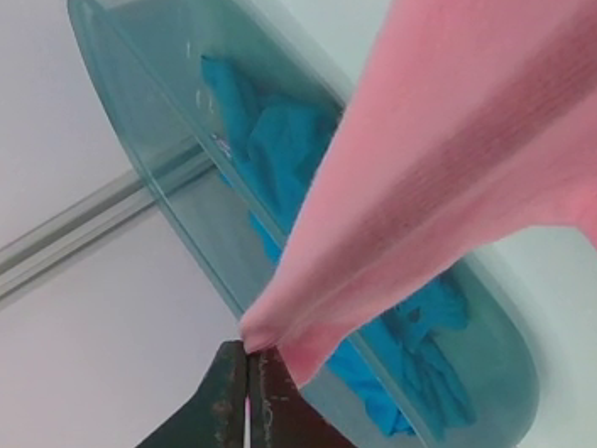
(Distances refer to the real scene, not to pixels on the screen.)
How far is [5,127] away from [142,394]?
8.56 inches

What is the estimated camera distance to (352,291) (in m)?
0.151

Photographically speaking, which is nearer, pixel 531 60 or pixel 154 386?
pixel 531 60

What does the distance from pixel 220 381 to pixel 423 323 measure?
0.272 meters

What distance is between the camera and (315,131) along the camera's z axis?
0.327 meters

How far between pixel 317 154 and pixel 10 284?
1.063 ft

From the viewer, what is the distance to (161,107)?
495 mm

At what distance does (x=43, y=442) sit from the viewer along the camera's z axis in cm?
47.3

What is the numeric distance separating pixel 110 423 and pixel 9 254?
0.526ft

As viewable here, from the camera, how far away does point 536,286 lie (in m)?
0.278

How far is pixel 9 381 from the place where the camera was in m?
0.493

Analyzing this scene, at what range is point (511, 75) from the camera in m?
0.152

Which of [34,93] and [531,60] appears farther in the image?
[34,93]

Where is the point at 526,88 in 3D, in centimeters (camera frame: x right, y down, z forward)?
(5.1, -3.0, 15.3)

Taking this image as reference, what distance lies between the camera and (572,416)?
31.2cm

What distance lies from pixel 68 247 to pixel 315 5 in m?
0.322

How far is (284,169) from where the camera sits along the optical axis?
0.326 metres

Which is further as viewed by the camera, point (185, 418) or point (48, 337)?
point (48, 337)

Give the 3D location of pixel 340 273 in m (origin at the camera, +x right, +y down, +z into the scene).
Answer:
(0.009, 0.010, 0.139)

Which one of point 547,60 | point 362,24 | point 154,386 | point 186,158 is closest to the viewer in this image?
point 547,60

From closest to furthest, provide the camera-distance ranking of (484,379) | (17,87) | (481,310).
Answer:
1. (481,310)
2. (484,379)
3. (17,87)

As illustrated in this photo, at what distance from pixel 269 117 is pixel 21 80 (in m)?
0.171

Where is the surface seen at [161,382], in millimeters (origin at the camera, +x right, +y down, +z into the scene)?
(-106, 123, 497)
